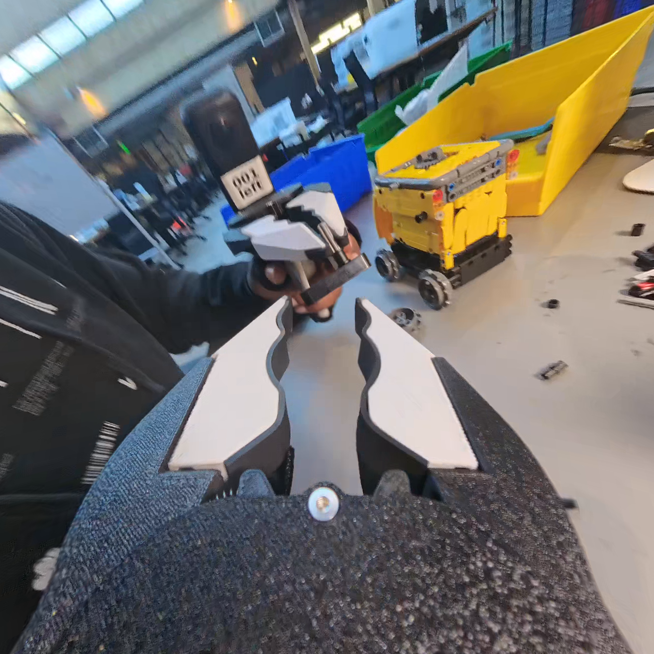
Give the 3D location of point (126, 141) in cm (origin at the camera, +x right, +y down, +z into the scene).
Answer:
(-345.1, -318.7, 472.4)

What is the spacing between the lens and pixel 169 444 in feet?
0.217

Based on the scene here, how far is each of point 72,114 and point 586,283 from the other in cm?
701.7

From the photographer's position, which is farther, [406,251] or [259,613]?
[406,251]

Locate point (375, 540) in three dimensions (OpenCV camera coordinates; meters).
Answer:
(0.008, 0.036, 0.047)

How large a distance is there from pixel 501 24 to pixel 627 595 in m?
6.582

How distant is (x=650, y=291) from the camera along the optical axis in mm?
190

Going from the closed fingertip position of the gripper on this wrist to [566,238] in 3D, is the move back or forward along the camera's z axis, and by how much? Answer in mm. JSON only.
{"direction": "forward", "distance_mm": 110}

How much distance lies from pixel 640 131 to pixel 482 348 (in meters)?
0.374

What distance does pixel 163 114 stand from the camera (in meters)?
4.739

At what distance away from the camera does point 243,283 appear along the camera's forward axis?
1.068ft

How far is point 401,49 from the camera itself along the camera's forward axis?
3.219 m

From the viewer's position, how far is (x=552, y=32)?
3589 millimetres

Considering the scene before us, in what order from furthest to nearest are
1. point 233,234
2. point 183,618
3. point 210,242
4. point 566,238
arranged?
point 210,242
point 566,238
point 233,234
point 183,618

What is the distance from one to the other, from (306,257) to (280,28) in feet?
21.853

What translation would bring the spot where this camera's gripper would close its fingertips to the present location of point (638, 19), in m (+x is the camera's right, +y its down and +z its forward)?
(0.370, -0.352, 0.174)

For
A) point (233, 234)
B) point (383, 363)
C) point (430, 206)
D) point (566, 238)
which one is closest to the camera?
point (383, 363)

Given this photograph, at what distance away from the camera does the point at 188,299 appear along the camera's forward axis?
1.206ft

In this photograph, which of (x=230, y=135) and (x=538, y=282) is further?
(x=538, y=282)

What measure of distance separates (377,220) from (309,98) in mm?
5928

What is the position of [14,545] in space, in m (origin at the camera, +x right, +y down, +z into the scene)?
(-0.170, 0.119, 0.149)

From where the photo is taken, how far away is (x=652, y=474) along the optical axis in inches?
5.21

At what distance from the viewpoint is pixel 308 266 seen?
0.236 metres

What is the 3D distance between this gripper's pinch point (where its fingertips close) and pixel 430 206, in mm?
141

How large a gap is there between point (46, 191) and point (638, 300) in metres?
3.371

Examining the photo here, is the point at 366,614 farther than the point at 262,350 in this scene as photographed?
No

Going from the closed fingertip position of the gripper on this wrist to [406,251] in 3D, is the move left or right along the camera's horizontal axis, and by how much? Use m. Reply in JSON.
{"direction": "right", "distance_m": 0.093}
